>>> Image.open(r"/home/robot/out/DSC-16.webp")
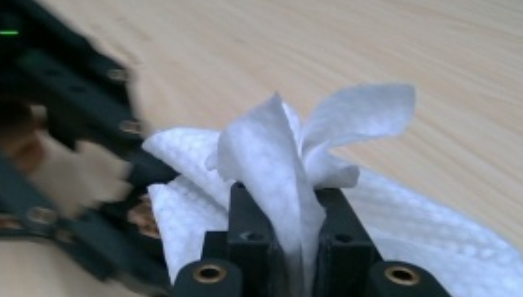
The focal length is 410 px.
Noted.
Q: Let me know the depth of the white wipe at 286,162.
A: Approximately 8.8 cm.
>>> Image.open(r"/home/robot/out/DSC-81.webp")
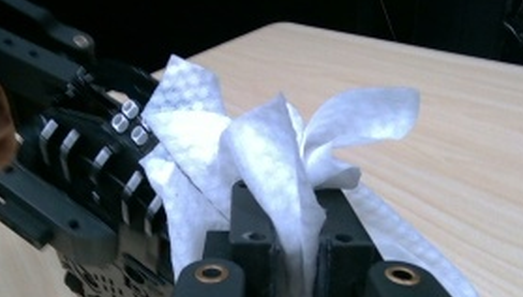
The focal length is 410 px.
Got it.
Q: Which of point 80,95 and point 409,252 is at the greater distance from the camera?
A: Point 80,95.
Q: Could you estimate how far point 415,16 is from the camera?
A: Approximately 154.8 cm.
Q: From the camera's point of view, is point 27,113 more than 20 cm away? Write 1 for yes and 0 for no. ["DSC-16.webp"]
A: 0
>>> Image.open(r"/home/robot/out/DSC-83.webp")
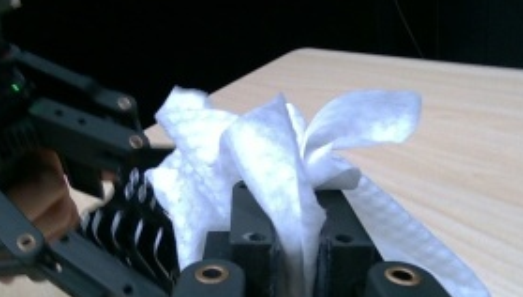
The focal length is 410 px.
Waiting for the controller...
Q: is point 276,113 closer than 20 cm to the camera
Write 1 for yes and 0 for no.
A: 1
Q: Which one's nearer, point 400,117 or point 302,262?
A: Point 302,262.
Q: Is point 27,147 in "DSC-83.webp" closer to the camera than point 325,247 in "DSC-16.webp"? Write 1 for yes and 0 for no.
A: 0
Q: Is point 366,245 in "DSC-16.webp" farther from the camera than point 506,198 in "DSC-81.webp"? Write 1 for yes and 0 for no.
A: 0
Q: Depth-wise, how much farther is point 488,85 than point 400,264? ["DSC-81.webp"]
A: Approximately 33.4 cm.
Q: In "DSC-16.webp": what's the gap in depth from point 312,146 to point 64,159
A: Approximately 14.0 cm.
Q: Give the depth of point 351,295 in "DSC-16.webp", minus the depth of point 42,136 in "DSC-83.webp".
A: -9.0 cm.
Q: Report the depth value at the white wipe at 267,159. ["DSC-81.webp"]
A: Approximately 8.8 cm.
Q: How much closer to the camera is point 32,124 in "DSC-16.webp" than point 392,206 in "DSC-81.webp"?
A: 10.7 cm.
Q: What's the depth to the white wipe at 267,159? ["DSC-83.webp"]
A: Approximately 9.0 cm.
